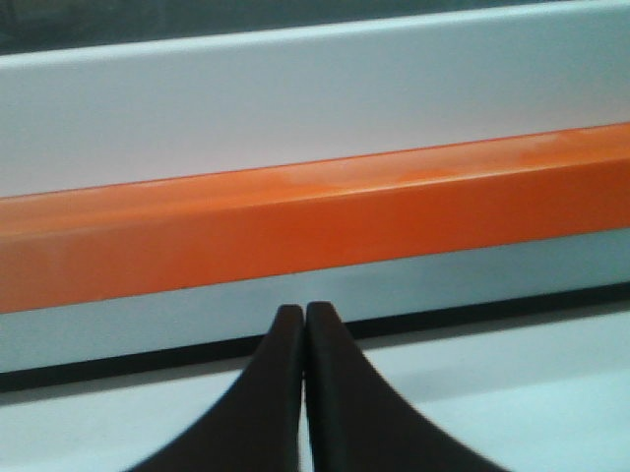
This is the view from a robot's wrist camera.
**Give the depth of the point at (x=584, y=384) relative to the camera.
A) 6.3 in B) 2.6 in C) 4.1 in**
A) 6.3 in

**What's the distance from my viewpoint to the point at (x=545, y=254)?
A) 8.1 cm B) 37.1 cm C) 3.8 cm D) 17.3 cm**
D) 17.3 cm

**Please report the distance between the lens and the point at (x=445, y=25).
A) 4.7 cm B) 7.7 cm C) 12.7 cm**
C) 12.7 cm

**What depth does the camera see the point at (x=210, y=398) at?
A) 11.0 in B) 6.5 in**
B) 6.5 in

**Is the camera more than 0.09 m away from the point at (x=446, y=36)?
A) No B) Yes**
B) Yes

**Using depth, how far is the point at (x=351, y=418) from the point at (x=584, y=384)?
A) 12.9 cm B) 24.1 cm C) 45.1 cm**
A) 12.9 cm

